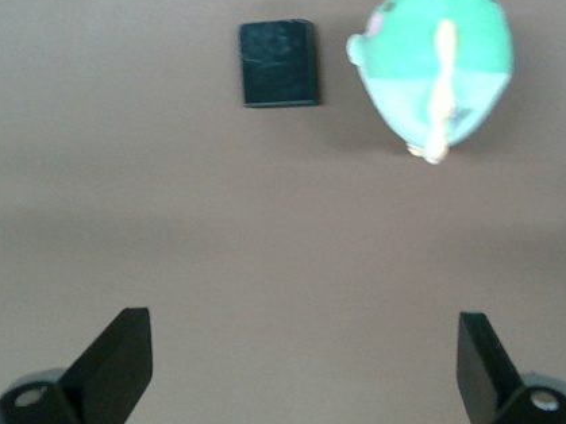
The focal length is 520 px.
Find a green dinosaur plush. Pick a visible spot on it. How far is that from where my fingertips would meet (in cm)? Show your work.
Where the fingertips would meet: pixel (309, 324), depth ≈ 16.4 cm
Green dinosaur plush: pixel (431, 54), depth ≈ 34.2 cm
Ahead = object depth − fingertip depth = 34.2 − 16.4 = 17.8 cm
Right of the fingertips ≈ 6.8 cm
Down from the fingertips ≈ -11.2 cm
Distance = √(ahead² + right² + down²) = √(17.8² + 6.8² + (-11.2)²) = 22.1 cm
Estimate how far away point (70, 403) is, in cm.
11.2
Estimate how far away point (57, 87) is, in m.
0.555
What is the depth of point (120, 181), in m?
0.567
